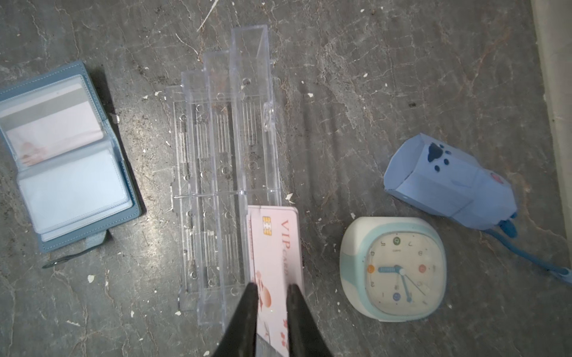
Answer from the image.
Question: To grab the pale blue clock, should the operator jog the gripper to the left or right, as seen in the camera image?
Answer: right

Question: Would a person facing the camera need to reach to their left to get the card holder at (x=62, y=155)?
Answer: no

Question: Should a stitched panorama frame go on the left or right edge to reveal more space on the side of the gripper opposite the pale blue clock?
Answer: left

